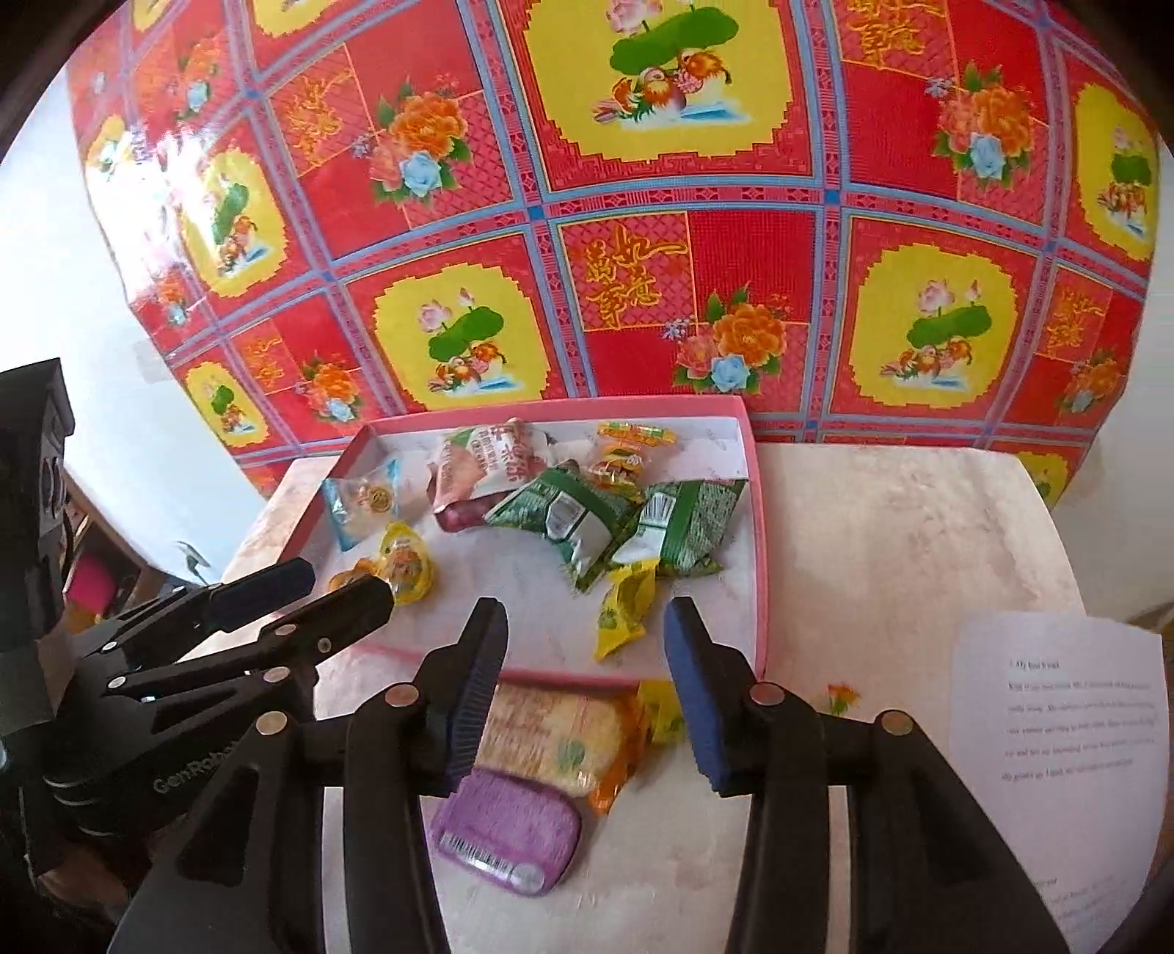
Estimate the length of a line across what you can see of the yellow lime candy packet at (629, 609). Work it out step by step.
Physical size ≈ 2.0 cm
Edges: (602, 603), (645, 613)
Size in the image = √((645 - 602)² + (613 - 603)²) = 44 px
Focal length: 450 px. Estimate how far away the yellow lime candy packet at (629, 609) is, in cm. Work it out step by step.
Depth = focal length · physical size / size in the image = 450 · 2.0 / 44 = 20.5 cm
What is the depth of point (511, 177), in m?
0.182
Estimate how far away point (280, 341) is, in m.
0.274
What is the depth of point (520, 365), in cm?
27.2
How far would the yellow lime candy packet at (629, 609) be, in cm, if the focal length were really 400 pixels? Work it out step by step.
Depth = focal length · physical size / size in the image = 400 · 2.0 / 44 = 18.2 cm
